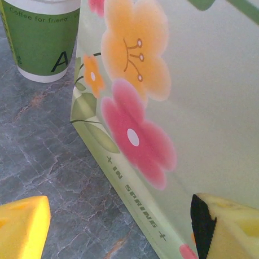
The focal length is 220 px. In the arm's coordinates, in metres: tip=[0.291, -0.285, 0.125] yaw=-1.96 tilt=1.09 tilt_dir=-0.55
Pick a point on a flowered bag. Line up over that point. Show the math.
Flowered bag: at (220, 101)
Where the gripper would land: (80, 242)
Error right in the image ≈ 0.027 m
Error up in the image ≈ 0.029 m
Image right, in the arm's axes = (cos(yaw), sin(yaw)) = (cos(-1.96), sin(-1.96)) = (-0.379, -0.925)
Image up, in the arm's axes = (-sin(yaw), cos(yaw)) = (0.925, -0.379)
Move = error right × image right + error up × image up = 0.027 × (-0.379, -0.925) + 0.029 × (0.925, -0.379) = (0.017, -0.036) m
Target = tip + move = (0.291, -0.285) + (0.017, -0.036) = (0.308, -0.321) m
Distance to move = √(0.017² + (-0.036)²) = 0.040 m
Already lined up (within 0.02 m)? 0.040 ≥ 0.02, so no
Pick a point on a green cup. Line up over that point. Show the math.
Green cup: at (43, 41)
Where the gripper would land: (80, 242)
Error right in the image ≈ -0.060 m
Error up in the image ≈ 0.157 m
Image right, in the arm's axes = (cos(yaw), sin(yaw)) = (cos(-1.96), sin(-1.96)) = (-0.379, -0.925)
Image up, in the arm's axes = (-sin(yaw), cos(yaw)) = (0.925, -0.379)
Move = error right × image right + error up × image up = -0.060 × (-0.379, -0.925) + 0.157 × (0.925, -0.379) = (0.168, -0.004) m
Target = tip + move = (0.291, -0.285) + (0.168, -0.004) = (0.459, -0.289) m
Distance to move = √(0.168² + (-0.004)²) = 0.168 m
Already lined up (within 0.02 m)? 0.168 ≥ 0.02, so no
